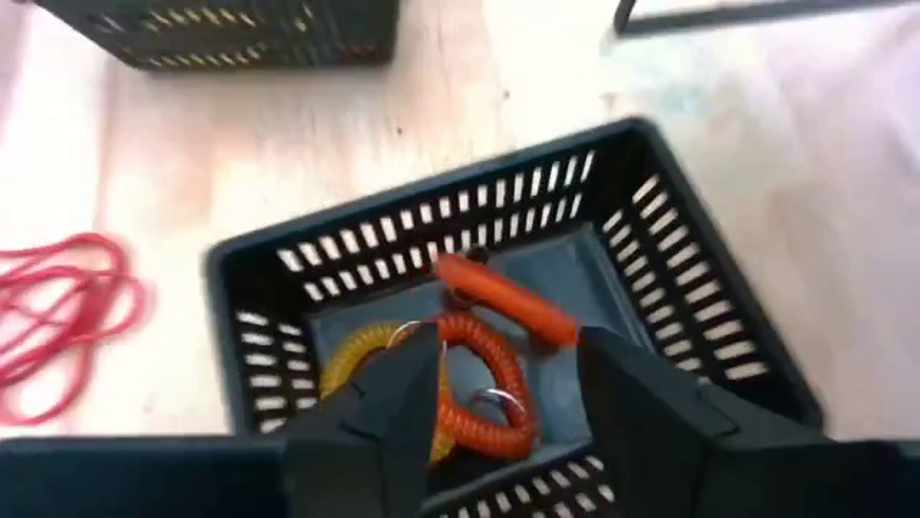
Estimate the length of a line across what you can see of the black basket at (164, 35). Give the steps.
True size ≈ 13.1 cm
Edge pixels: (85, 35), (394, 35)
Size in the image = 394 − 85 = 309 px
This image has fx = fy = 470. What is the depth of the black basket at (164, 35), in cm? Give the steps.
Depth = focal length × true size / size in the image = 470 × 13.1 / 309 = 19.9 cm
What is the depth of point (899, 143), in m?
0.225
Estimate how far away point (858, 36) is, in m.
0.249
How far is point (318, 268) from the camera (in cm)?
16.3
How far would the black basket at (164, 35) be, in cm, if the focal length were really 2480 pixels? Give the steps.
Depth = focal length × true size / size in the image = 2480 × 13.1 / 309 = 105.1 cm
